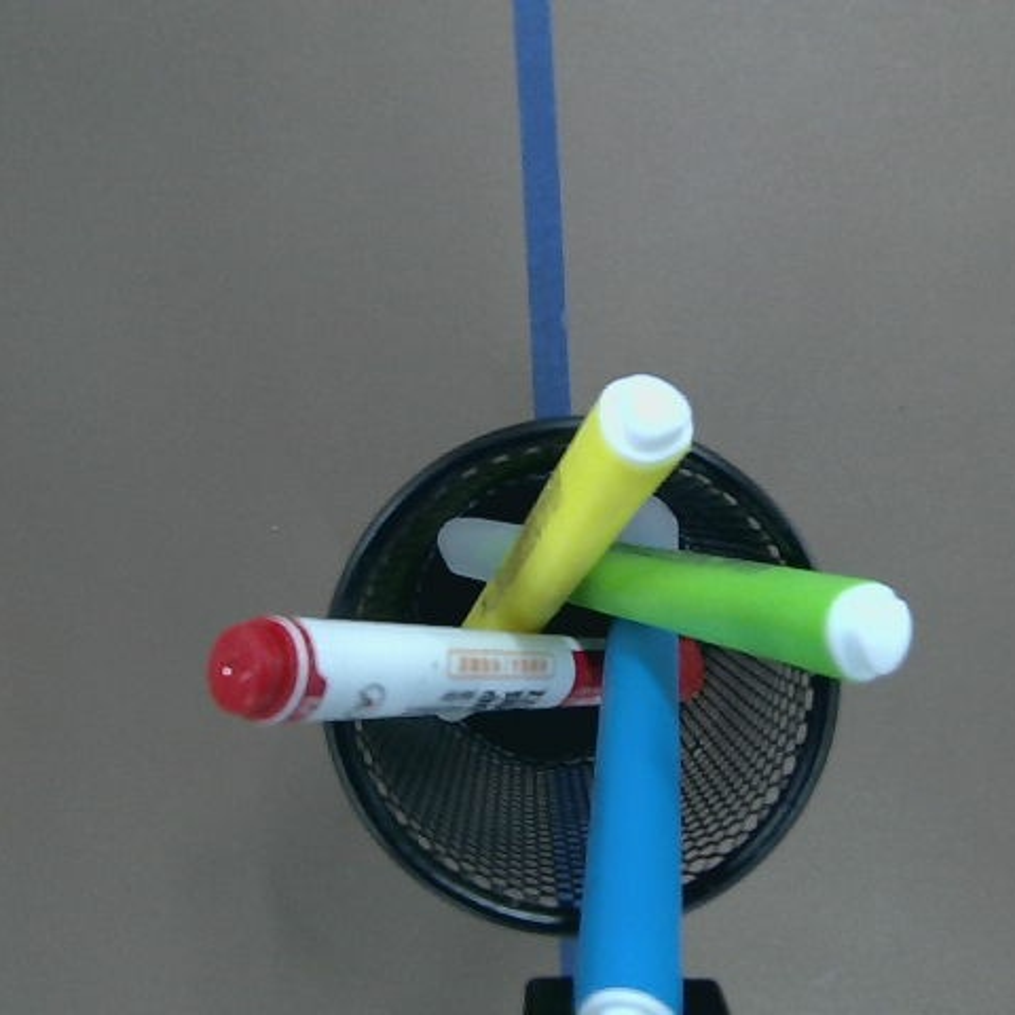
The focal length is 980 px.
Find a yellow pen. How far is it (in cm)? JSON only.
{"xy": [633, 434], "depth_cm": 14.6}
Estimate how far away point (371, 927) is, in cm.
26.3
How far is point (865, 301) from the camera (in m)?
0.265
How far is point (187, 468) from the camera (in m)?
0.261
